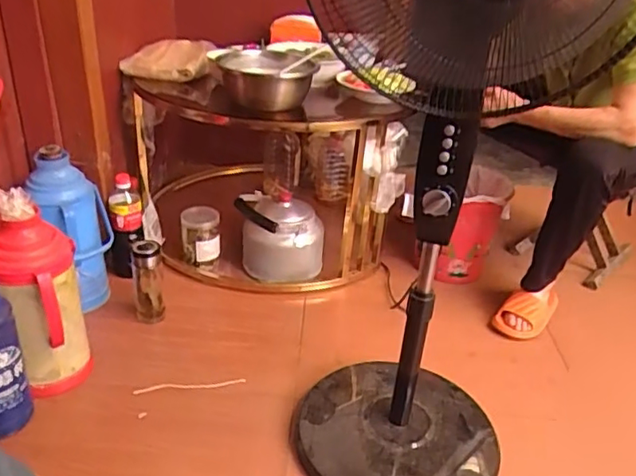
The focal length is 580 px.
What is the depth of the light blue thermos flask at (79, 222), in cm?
126.3
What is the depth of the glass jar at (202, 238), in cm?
148.6
